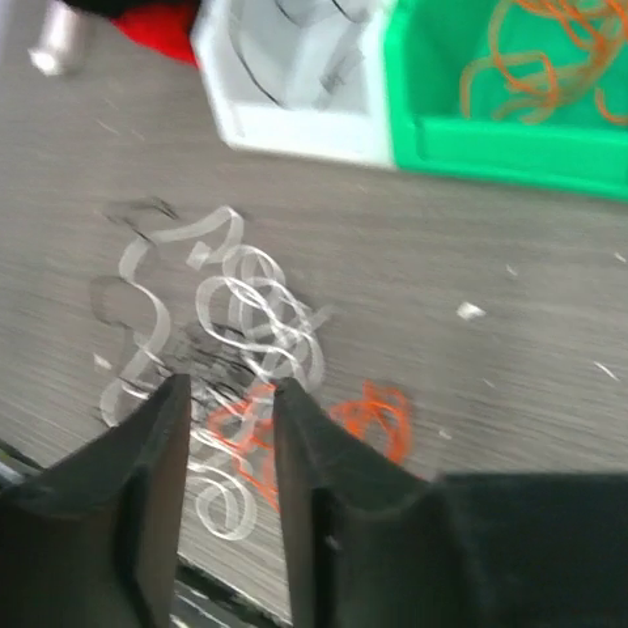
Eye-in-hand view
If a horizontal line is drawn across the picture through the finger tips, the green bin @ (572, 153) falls above it.
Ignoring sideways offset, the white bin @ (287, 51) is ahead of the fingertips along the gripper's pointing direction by 0.277 m.
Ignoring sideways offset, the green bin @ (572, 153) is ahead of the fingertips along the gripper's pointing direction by 0.115 m.
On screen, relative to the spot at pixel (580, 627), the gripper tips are higher.
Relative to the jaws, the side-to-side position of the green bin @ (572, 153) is 0.138 m to the right.
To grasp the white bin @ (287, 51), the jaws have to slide right.
